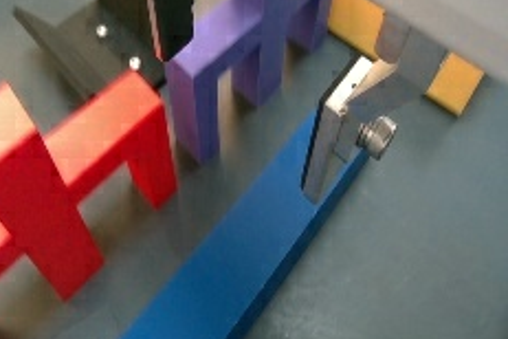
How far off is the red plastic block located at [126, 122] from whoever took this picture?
roughly 19.0 cm
